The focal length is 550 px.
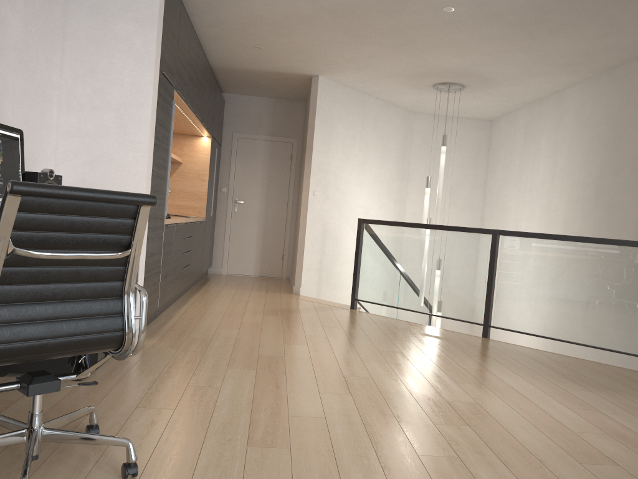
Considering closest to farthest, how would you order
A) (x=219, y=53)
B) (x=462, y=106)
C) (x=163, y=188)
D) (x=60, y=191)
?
(x=60, y=191) < (x=163, y=188) < (x=219, y=53) < (x=462, y=106)

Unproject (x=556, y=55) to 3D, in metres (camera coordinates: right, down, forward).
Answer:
(2.26, -1.75, 5.27)

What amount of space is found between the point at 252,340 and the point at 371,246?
2185 millimetres

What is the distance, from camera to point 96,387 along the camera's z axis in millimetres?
2843

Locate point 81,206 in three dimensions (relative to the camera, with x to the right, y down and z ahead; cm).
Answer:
(-73, -10, 171)

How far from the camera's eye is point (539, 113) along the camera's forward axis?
6.99m

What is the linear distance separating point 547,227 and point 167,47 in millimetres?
4724

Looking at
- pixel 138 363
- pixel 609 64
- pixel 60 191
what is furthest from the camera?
pixel 609 64

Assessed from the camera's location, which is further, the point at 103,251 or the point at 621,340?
the point at 621,340

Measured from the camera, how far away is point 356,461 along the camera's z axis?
2.23 metres

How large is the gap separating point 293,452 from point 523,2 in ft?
11.9

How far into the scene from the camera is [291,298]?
6.50m

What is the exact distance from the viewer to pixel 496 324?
16.5 feet

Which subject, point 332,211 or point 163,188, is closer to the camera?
point 163,188

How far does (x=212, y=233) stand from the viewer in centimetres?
798

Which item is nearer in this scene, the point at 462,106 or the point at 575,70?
the point at 575,70

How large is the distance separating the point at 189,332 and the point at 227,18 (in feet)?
9.30

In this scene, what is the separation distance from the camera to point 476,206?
860 centimetres

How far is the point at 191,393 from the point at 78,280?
1.26 m

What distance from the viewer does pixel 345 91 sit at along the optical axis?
715 cm

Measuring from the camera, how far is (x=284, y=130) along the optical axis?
27.3ft

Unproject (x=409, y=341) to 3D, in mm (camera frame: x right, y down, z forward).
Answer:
(756, 855, 4639)

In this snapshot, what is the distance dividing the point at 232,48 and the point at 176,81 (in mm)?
1665
